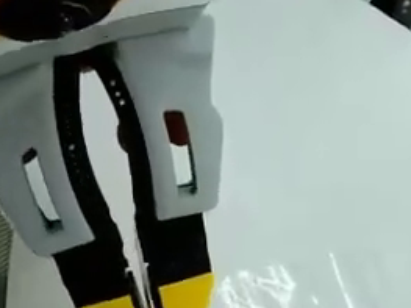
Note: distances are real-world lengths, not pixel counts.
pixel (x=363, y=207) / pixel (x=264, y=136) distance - 118 millimeters.
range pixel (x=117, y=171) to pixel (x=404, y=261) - 259 millimeters.
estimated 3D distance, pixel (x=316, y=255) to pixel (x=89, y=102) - 258 millimeters.
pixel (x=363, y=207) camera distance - 280 millimeters.
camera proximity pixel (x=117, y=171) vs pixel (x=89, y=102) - Pixel (x=117, y=171).
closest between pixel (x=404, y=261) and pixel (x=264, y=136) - Pixel (x=404, y=261).
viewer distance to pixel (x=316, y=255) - 232 millimeters.
